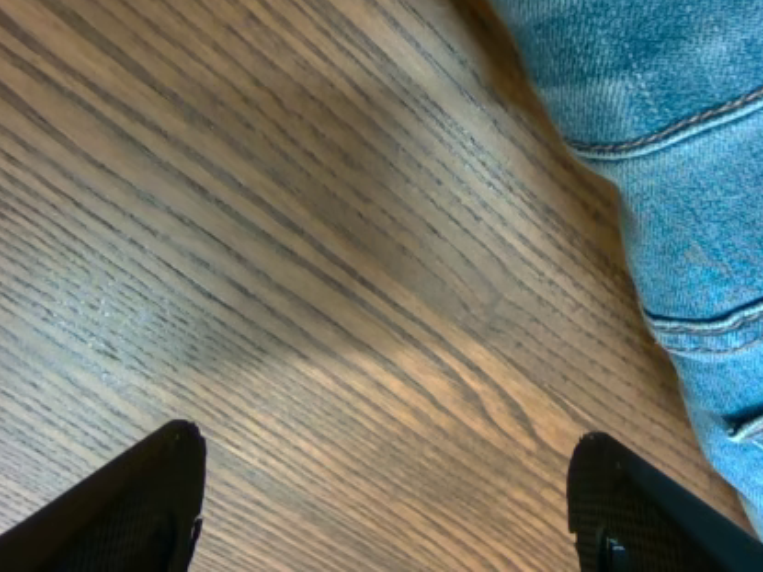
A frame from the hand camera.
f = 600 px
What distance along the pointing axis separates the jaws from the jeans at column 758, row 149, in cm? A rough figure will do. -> 2 centimeters ahead.
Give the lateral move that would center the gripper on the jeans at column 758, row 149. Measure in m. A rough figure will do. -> For the jeans at column 758, row 149: 0.06 meters right.
